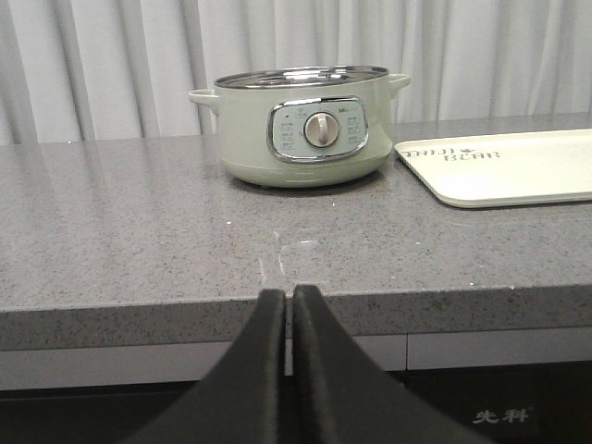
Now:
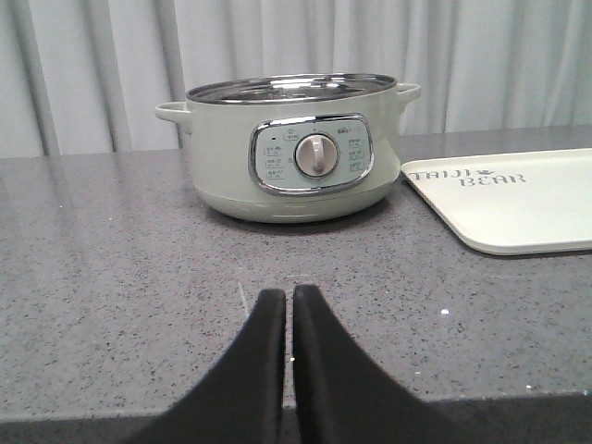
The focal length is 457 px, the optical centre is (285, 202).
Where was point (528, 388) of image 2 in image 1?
[471, 284]
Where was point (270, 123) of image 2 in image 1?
[284, 104]
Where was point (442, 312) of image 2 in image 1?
[416, 243]
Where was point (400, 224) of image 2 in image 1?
[391, 188]
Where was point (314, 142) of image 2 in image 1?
[320, 119]
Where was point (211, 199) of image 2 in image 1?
[234, 168]
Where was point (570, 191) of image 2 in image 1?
[535, 164]
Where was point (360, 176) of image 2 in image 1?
[357, 147]
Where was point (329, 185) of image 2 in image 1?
[332, 154]
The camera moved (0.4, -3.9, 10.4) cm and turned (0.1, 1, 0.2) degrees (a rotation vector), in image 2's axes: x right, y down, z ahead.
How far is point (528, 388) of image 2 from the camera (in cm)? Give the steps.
In image 1: (471, 284)
Lens distortion: small
Without the rotation = (471, 284) rotated by (-0.1, -1, -0.2) degrees = (462, 284)
Parallax in y = 284 − 388 = -104 px
Pixels from centre = 284 − 202 = 82 px
Depth = (focal length × move down − pixels from centre × move ahead) / parallax = (457 × (-3.9) − 82 × 10.4) / (-104) = (-1782.3 − 852.8) / (-104) = -2635.1 / (-104) = 25.3 cm
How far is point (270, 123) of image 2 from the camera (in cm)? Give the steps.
In image 1: (284, 104)
Lens distortion: small
Without the rotation = (284, 104) rotated by (-0.1, -1, -0.2) degrees = (276, 105)
Parallax in y = 105 − 123 = -18 px
Pixels from centre = 105 − 202 = -97 px
Depth = (focal length × move down − pixels from centre × move ahead) / parallax = (457 × (-3.9) − (-97) × 10.4) / (-18) = (-1782.3 − (-1008.8)) / (-18) = -773.5 / (-18) = 43.0 cm
